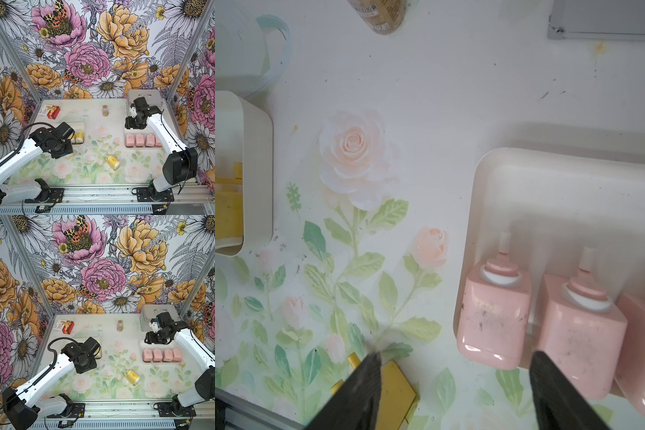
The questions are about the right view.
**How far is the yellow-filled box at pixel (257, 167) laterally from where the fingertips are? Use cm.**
25.3 centimeters left

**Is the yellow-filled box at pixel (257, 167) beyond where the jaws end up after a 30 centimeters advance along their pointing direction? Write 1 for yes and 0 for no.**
0

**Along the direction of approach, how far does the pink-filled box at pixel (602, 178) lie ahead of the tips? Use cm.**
16.5 centimeters

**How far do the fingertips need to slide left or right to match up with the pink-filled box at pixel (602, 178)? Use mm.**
139 millimeters right

